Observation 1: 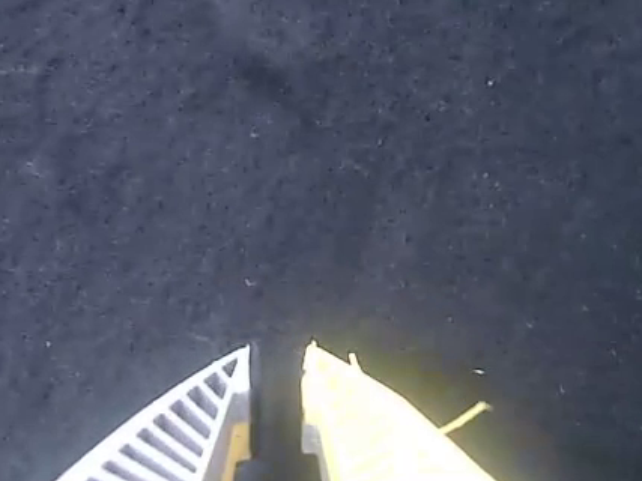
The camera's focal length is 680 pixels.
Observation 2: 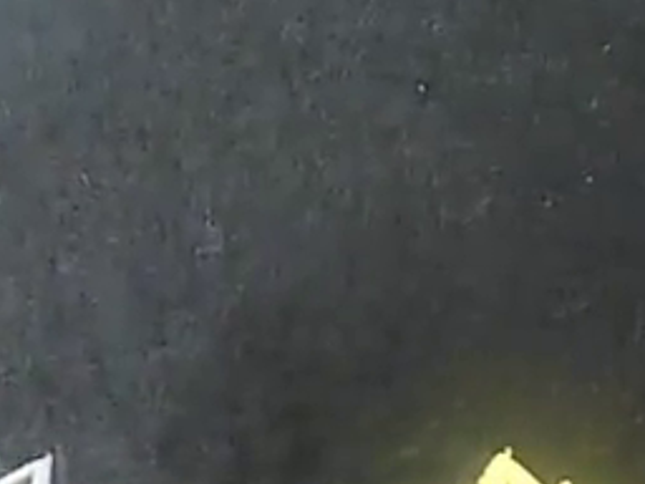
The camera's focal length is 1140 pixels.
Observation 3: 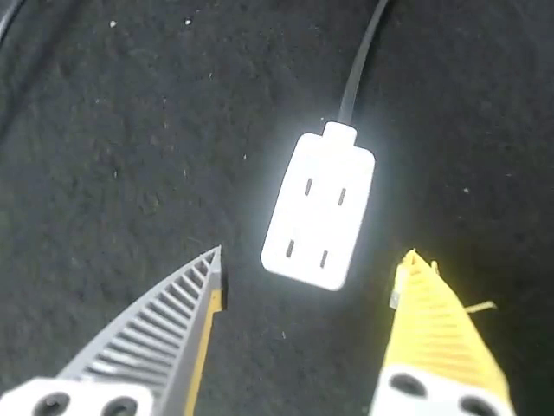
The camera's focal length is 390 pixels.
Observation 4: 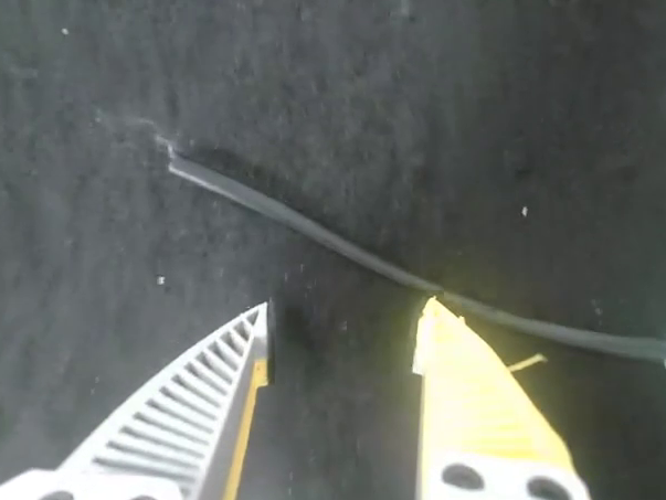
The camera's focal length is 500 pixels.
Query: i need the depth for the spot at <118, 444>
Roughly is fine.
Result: 8 centimetres
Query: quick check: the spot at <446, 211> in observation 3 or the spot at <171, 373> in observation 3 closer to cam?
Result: the spot at <171, 373> in observation 3
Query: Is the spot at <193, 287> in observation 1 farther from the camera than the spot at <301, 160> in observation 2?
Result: nope
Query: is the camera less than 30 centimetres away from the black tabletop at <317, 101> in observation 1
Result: yep
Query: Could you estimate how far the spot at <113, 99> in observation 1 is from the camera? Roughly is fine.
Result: 16 centimetres
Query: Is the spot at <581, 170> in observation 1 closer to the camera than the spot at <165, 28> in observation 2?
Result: yep
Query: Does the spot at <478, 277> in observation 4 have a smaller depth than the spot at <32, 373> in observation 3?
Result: yep
